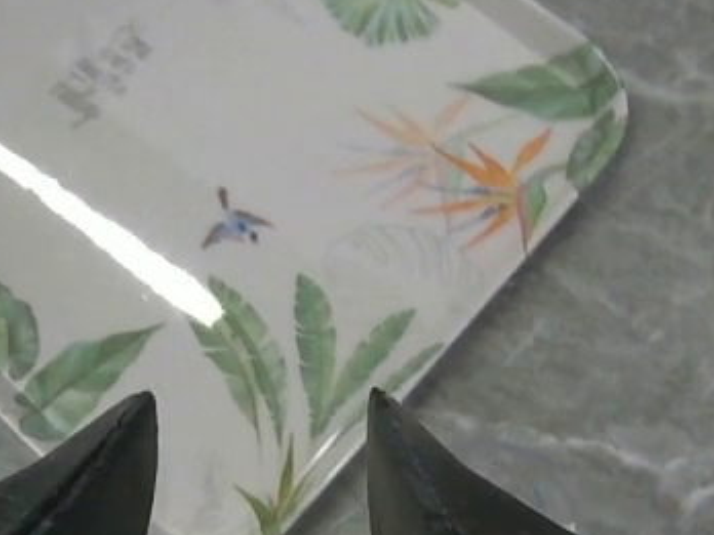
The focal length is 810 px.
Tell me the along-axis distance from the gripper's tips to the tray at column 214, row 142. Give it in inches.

approx. 8.9 inches

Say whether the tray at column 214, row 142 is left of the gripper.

yes

